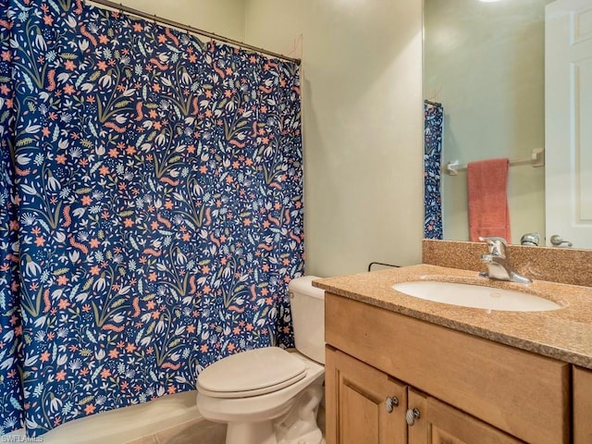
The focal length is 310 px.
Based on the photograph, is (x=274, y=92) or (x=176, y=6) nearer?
(x=274, y=92)

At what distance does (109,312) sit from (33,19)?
45.4 inches

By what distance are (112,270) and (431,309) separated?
1246 millimetres

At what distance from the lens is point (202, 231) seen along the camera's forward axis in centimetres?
150

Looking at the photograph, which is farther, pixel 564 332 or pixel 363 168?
pixel 363 168

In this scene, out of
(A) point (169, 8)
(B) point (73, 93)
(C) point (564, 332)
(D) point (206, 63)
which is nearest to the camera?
(C) point (564, 332)

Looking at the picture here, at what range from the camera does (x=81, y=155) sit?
1.27 metres

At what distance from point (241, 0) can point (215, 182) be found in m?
1.82

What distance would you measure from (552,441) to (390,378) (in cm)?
32

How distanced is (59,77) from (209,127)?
59 cm

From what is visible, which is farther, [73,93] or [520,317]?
[73,93]

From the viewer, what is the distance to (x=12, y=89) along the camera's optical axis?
3.79 feet

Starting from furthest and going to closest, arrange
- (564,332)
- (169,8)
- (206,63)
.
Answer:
(169,8) > (206,63) > (564,332)

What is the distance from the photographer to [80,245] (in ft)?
4.16

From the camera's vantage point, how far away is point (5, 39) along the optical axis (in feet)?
3.76

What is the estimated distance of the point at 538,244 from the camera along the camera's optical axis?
0.94m

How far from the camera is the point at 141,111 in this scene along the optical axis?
4.49 feet

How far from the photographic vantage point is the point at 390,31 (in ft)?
4.38

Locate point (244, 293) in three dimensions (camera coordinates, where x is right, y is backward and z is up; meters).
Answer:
(-0.26, -1.61, -0.37)

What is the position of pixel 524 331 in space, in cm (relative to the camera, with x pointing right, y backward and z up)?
(40, -55, -19)

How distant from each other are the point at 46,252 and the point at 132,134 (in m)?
0.58

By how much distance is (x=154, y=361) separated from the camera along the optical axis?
1398 mm

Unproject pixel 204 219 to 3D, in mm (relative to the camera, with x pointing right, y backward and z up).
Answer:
(-437, -1503, 11)
